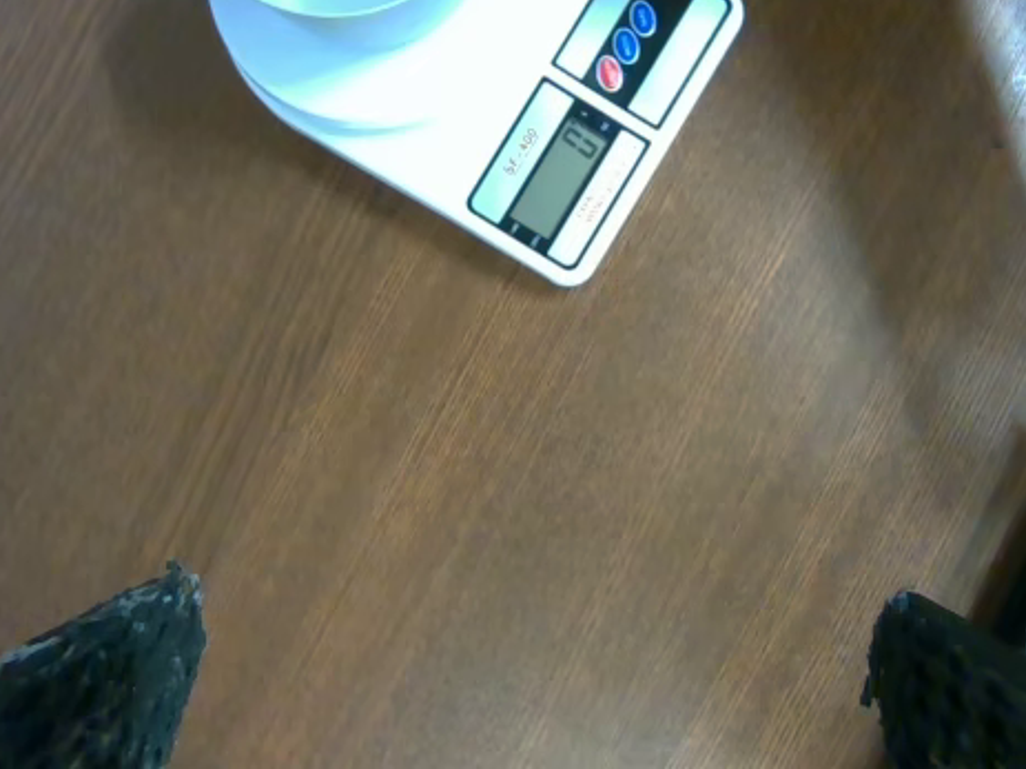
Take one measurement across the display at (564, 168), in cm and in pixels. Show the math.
True span ≈ 5.0 cm
Opposite edges: (529, 226), (588, 130)
Apparent span = √((588 − 529)² + (226 − 130)²) = 113 px
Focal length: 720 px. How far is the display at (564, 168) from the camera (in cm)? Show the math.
Distance from the camera = focal length × true span ÷ apparent span = 720 × 5.0 ÷ 113 = 31.9 cm
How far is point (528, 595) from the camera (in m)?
0.321
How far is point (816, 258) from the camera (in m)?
0.324
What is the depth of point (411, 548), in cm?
32.5
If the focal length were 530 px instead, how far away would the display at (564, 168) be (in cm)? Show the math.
Distance from the camera = focal length × true span ÷ apparent span = 530 × 5.0 ÷ 113 = 23.5 cm
